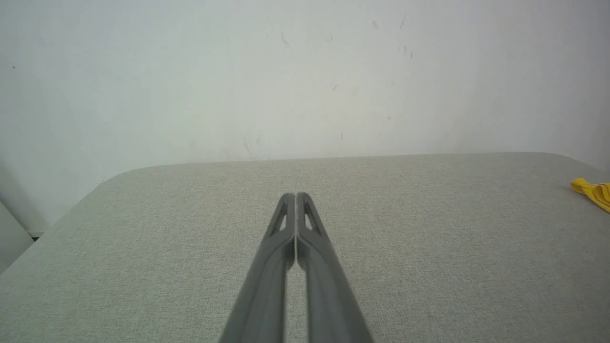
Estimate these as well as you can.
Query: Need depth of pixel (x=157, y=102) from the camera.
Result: 583 mm
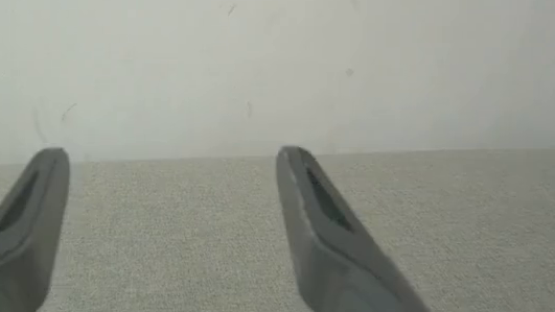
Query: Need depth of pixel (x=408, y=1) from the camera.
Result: 638 mm
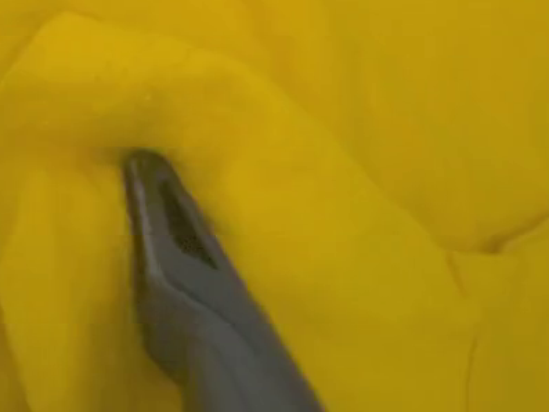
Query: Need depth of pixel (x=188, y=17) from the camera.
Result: 125 mm
